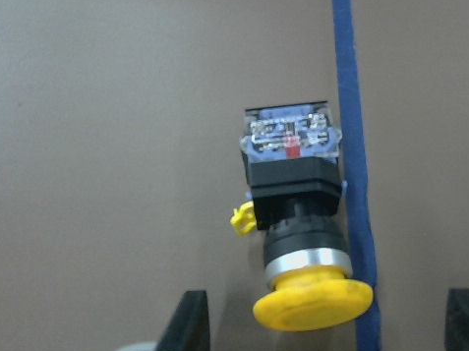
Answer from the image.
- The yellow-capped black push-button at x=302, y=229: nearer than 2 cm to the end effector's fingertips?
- No
